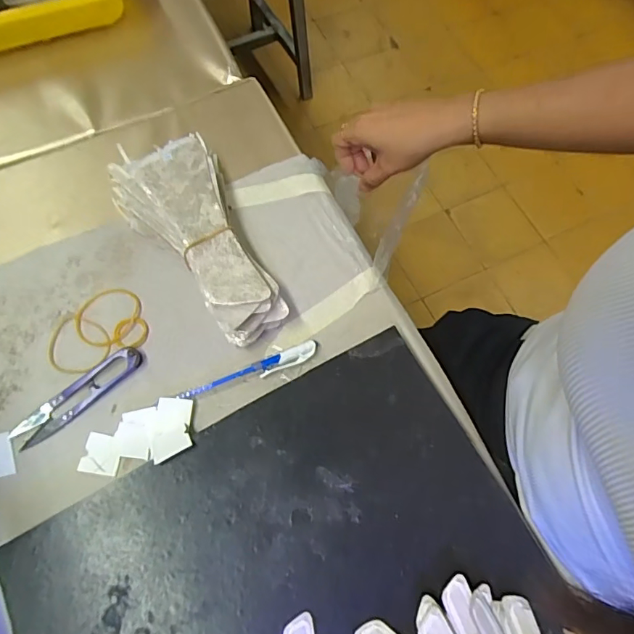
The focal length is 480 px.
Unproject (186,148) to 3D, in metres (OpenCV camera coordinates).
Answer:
(-0.108, -0.140, 0.397)

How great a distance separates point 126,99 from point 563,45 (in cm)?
155.0

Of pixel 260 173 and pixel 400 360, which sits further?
pixel 260 173

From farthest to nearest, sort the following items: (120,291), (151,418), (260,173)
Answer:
(260,173), (120,291), (151,418)

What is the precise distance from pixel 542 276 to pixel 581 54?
0.81m

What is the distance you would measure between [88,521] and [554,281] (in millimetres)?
1225

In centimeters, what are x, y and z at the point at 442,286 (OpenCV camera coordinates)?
(33.3, -8.2, 126.7)

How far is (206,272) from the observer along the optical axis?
0.36 metres

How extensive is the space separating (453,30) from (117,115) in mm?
1405

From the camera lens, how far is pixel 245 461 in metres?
0.33

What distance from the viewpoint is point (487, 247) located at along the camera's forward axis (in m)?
1.33

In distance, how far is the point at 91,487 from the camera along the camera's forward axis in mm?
330

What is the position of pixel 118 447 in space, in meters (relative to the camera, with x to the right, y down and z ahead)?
(-0.141, 0.093, 0.341)

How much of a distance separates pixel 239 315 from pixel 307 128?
3.959ft

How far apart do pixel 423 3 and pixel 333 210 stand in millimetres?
1534

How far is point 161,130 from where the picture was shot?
1.478ft

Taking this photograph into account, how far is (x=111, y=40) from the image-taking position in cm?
49.0

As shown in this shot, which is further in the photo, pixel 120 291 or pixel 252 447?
pixel 120 291

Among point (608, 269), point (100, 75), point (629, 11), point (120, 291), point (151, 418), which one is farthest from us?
point (629, 11)

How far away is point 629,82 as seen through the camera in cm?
34.7

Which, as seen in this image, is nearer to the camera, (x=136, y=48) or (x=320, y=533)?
(x=320, y=533)

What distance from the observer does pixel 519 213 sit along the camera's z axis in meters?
1.36

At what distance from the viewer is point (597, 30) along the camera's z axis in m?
1.51
